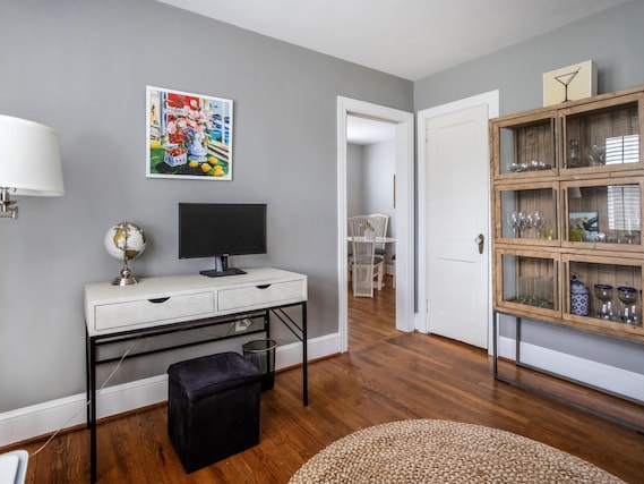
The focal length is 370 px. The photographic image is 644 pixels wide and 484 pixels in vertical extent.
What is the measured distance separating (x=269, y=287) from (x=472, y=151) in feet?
7.50

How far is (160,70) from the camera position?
2.34 metres

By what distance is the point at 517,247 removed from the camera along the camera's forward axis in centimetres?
265

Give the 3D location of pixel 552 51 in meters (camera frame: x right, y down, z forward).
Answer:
(1.74, -1.44, 2.82)

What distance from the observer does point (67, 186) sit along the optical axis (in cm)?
207

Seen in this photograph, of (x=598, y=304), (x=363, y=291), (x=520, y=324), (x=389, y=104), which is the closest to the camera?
(x=598, y=304)

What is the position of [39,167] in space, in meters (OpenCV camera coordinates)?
(-1.15, -0.30, 1.48)

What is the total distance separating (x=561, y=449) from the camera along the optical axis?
1931mm

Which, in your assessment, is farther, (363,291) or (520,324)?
(363,291)

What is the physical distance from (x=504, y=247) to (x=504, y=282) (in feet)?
0.97

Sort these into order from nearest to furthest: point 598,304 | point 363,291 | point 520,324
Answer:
point 598,304 < point 520,324 < point 363,291

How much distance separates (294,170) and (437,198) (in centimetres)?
153

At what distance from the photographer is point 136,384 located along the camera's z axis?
7.50ft

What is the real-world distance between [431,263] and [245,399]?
244cm

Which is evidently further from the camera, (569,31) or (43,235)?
(569,31)

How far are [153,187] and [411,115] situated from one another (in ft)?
8.66

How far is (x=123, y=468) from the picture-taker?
1.76m

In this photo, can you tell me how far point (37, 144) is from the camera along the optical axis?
1.48m

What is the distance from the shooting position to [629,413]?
7.54ft

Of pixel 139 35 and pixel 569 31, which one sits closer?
pixel 139 35

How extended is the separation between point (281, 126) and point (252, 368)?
182cm

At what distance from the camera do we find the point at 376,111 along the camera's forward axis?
3478 millimetres

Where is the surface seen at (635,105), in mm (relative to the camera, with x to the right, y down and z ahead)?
(1818, -788, 2177)
